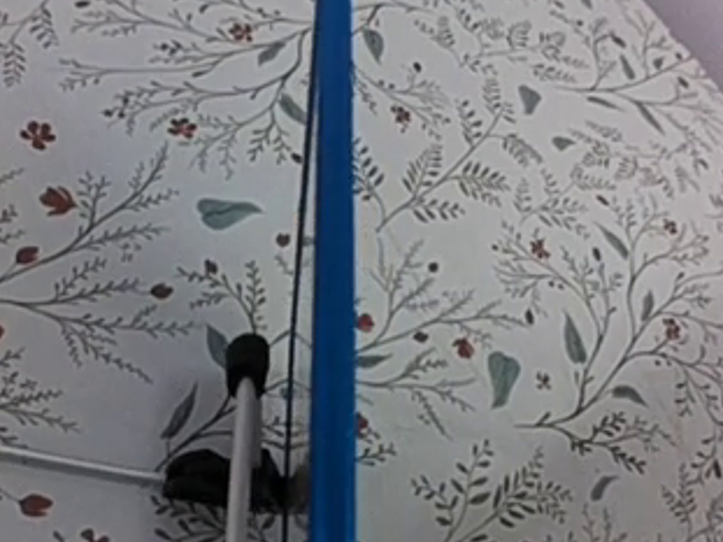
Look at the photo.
Along the optical axis, the spot at (63,345) is offset behind the whiteboard seen at (331,312) by 0.21 m.
The spot at (666,522) sits 0.39 m from the camera.
Between the spot at (201,403) and the spot at (338,217), the one more in the foreground is the spot at (338,217).
